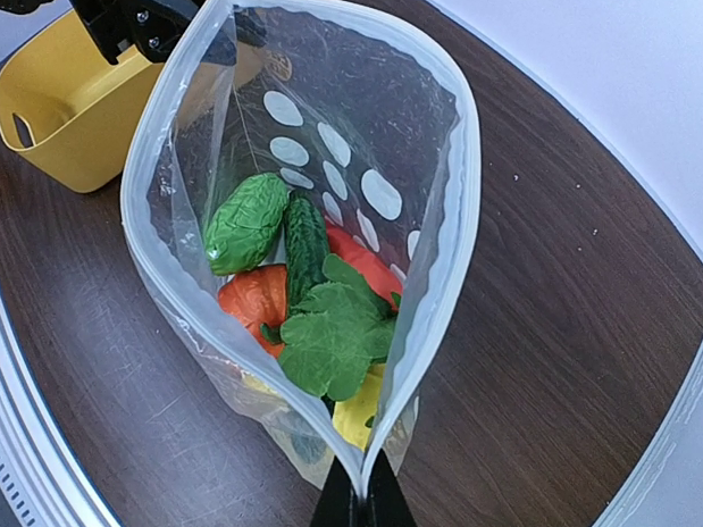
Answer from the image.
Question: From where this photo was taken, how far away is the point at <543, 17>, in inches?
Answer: Depth: 15.4in.

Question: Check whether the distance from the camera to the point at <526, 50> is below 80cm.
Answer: yes

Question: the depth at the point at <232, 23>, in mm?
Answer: Approximately 143mm.

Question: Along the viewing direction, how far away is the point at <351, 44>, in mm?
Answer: Its depth is about 130mm.

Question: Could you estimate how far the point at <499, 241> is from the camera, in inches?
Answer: Close to 14.4in.

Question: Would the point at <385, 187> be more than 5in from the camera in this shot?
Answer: yes

